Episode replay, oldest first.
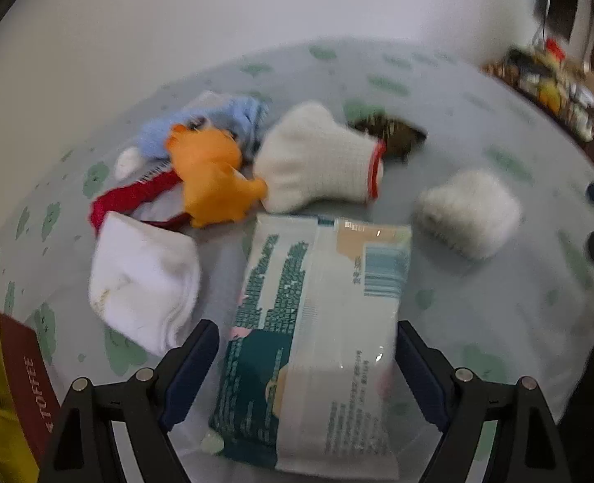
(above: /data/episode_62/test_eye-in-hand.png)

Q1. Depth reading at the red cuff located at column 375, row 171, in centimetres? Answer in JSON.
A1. {"answer_cm": 14.7}

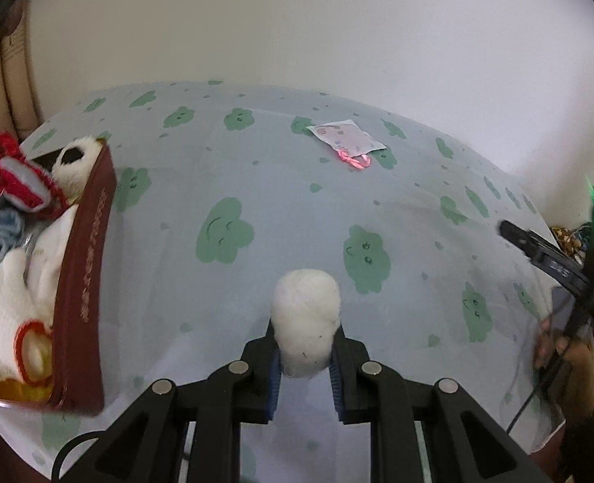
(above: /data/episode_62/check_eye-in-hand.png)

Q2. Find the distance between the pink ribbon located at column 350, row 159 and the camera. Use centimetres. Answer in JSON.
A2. {"answer_cm": 30.8}

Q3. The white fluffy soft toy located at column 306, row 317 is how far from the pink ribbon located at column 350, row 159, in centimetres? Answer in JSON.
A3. {"answer_cm": 26.1}

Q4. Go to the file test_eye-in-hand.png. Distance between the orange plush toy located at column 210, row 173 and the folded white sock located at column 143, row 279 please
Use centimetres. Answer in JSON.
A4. {"answer_cm": 7.3}

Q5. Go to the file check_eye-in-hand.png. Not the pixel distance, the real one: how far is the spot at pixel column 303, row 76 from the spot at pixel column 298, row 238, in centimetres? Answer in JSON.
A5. {"answer_cm": 38.3}

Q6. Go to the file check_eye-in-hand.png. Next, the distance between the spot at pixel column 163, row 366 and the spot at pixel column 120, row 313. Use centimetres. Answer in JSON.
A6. {"answer_cm": 5.1}

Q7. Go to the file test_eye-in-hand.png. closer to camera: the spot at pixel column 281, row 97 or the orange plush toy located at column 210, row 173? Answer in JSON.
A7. {"answer": "orange plush toy located at column 210, row 173"}

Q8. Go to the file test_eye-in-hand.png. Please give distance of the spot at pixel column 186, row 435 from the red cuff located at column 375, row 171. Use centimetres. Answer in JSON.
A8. {"answer_cm": 19.2}

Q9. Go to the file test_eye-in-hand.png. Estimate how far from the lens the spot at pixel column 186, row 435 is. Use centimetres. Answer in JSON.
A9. {"answer_cm": 9.9}

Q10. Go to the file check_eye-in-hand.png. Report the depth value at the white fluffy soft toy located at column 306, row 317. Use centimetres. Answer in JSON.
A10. {"answer_cm": 9.4}

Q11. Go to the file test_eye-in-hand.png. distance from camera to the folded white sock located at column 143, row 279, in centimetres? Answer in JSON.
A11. {"answer_cm": 12.3}

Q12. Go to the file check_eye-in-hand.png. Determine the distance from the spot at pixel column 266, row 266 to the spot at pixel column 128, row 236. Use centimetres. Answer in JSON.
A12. {"answer_cm": 12.3}

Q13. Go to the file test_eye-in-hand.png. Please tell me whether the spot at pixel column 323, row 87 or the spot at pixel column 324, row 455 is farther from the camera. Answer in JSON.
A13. {"answer": "spot at pixel column 323, row 87"}

